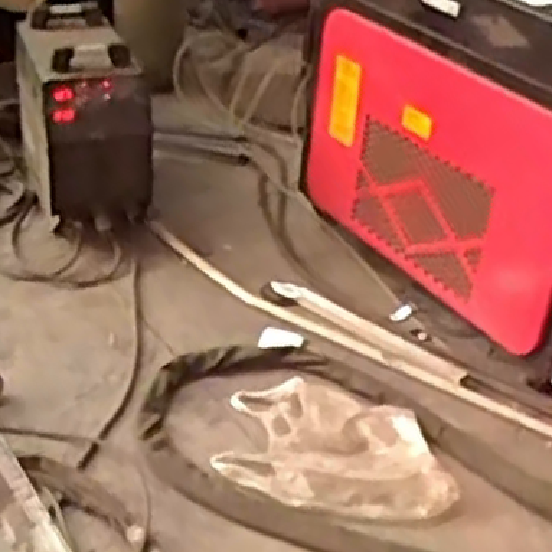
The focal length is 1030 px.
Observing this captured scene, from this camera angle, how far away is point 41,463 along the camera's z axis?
1.74m

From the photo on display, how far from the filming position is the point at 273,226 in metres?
2.65

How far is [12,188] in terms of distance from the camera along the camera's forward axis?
2.82m

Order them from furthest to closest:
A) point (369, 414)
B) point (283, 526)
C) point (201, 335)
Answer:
1. point (201, 335)
2. point (369, 414)
3. point (283, 526)

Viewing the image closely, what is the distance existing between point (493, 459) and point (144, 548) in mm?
662

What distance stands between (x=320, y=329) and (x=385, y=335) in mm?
140

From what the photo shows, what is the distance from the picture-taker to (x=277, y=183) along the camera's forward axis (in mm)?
2921

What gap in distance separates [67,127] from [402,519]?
3.989ft

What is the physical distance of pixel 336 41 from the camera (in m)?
2.23

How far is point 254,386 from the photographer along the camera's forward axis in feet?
6.59

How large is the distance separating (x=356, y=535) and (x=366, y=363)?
0.49 metres

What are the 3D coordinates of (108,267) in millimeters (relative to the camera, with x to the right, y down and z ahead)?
(-398, -21, 2436)

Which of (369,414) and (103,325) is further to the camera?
(103,325)

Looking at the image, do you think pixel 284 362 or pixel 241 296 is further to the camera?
pixel 241 296

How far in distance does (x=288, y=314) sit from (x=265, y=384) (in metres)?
0.31

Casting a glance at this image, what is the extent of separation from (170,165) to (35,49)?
1.528 feet

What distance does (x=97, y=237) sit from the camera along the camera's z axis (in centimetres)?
246.4

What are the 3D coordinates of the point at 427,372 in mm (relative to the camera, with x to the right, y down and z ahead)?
(305, 195, 2095)

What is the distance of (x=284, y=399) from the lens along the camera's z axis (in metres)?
1.97

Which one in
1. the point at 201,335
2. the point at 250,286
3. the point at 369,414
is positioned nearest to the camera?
the point at 369,414

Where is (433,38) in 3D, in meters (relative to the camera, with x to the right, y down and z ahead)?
(0.318, -0.483, 2.126)

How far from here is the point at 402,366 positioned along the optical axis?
210.0cm

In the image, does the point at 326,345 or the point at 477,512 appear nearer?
the point at 477,512
